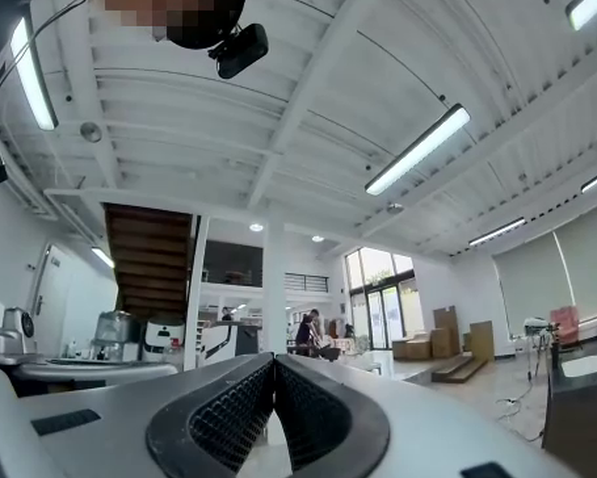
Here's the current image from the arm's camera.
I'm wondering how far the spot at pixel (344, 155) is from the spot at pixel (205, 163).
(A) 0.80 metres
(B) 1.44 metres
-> B
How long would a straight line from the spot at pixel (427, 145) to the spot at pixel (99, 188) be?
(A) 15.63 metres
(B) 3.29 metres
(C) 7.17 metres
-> B
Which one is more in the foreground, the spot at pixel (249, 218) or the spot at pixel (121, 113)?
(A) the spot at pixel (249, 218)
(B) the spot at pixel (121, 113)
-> B
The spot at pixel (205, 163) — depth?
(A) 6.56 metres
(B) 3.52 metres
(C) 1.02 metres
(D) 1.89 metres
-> D
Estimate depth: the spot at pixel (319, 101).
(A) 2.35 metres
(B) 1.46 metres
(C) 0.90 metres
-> B
